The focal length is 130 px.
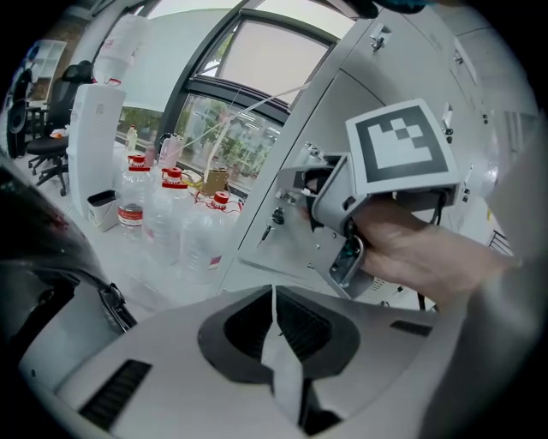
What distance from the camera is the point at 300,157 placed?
0.702 ft

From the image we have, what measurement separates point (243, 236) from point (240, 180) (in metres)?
0.86

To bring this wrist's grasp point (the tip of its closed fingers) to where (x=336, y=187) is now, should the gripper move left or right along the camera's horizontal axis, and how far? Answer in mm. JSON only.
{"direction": "right", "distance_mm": 46}

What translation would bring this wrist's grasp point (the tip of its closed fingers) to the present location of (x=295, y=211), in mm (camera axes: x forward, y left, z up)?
(148, -34, 71)

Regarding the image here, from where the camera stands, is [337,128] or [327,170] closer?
[327,170]

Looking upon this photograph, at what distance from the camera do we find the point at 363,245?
0.11 metres

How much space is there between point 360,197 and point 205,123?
1263 millimetres

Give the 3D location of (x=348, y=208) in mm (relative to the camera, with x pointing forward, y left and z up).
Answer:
(100, -61, 9)

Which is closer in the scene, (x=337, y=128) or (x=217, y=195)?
(x=337, y=128)

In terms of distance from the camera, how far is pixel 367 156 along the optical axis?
8.7 cm

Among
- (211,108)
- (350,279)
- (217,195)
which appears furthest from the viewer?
(211,108)

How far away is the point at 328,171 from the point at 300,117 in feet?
0.46

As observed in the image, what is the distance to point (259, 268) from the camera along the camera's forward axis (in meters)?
0.33

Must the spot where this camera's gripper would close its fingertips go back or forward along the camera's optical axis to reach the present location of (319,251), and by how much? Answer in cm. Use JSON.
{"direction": "forward", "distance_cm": 2.1}

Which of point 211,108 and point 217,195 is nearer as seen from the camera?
point 217,195

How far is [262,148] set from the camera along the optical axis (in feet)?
3.04

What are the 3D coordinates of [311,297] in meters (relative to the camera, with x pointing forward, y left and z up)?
(0.066, -0.021, -0.044)

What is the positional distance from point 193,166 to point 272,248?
1.04m

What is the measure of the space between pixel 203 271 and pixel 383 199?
0.74 m

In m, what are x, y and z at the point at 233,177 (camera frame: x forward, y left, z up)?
(1.026, 0.349, 0.359)

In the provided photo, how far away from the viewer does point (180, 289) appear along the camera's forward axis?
1.911 feet

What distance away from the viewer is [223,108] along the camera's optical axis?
0.78 meters

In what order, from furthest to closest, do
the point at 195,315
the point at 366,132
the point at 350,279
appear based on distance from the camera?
the point at 350,279 → the point at 366,132 → the point at 195,315

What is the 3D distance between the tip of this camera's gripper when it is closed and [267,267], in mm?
228

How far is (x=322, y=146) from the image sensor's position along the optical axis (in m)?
0.20

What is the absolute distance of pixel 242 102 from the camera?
2.315 ft

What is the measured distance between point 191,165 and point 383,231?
4.115 ft
